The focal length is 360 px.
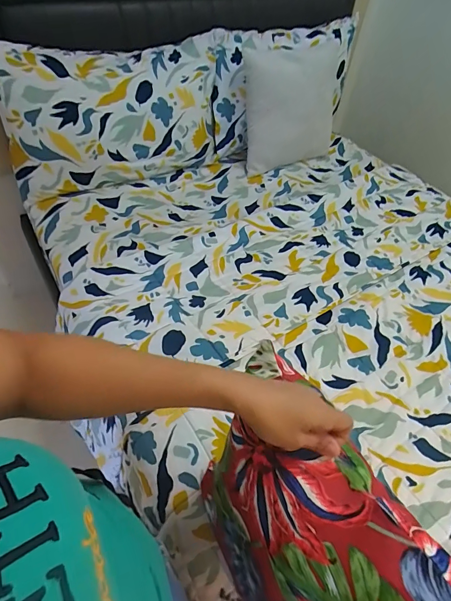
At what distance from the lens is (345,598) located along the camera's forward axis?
31.1 cm

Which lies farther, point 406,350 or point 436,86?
point 436,86

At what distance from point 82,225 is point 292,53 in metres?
0.84

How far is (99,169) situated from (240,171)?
0.48 metres

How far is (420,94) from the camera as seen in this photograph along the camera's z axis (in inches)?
67.87

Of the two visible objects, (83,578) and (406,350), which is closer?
(83,578)

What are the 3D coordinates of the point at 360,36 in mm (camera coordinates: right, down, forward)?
(528, -1037, 1403)

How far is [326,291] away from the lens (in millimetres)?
946

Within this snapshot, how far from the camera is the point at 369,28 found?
1.39 meters

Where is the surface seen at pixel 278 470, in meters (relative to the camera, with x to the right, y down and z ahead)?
(0.053, 0.170, 0.358)

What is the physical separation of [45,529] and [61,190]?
1.13 meters

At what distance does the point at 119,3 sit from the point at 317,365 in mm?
1160

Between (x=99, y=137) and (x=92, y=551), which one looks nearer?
(x=92, y=551)

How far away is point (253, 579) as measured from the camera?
423 mm

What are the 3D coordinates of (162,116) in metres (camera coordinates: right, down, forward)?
(-0.191, -0.554, 1.078)

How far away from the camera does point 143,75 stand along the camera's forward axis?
1007 millimetres

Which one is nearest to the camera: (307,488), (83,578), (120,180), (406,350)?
(83,578)

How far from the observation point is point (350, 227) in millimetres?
1112

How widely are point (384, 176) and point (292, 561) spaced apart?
4.160 feet

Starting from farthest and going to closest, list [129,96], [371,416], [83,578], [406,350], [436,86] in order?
[436,86]
[129,96]
[406,350]
[371,416]
[83,578]

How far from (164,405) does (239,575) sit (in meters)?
0.29

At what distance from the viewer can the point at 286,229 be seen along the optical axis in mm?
1088

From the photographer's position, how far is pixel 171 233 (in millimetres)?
1061
